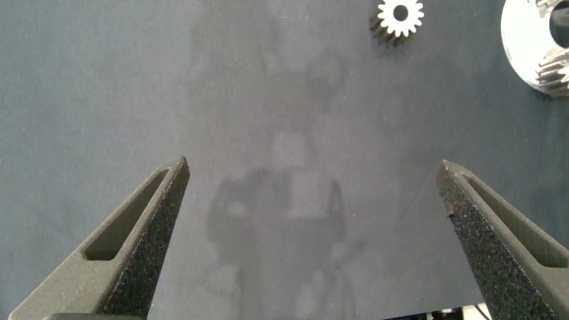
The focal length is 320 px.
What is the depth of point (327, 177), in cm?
31.6
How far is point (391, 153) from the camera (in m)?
0.32
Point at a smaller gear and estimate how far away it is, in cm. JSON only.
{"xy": [396, 21], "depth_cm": 28.7}
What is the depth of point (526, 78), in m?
0.32
